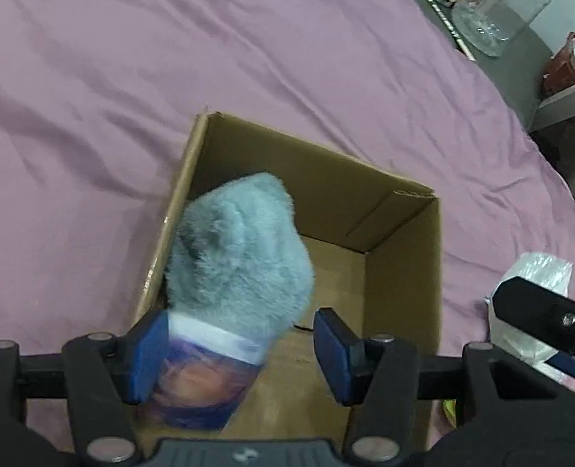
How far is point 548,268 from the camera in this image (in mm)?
173

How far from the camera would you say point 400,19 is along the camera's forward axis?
0.509 metres

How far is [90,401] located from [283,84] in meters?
0.354

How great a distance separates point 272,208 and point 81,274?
128 millimetres

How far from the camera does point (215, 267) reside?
0.716ft

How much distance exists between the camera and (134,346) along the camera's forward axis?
0.341 ft

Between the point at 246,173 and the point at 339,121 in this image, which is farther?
the point at 339,121

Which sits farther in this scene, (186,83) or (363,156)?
(363,156)

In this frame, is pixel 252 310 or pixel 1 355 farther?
pixel 252 310

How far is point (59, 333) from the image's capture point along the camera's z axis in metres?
0.241

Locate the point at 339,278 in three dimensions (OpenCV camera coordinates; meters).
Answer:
(0.037, 0.032, 0.322)

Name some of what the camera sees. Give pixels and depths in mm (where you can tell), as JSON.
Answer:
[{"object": "printed label", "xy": [204, 379]}, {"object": "open cardboard box", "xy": [401, 242], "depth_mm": 295}]

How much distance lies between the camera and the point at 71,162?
0.281 metres

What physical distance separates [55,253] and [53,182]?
51 mm

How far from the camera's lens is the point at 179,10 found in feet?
1.217

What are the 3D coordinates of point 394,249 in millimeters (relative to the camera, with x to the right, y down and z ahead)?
(72, 11, 301)

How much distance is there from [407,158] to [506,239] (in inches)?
5.67

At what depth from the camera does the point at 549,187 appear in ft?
1.679
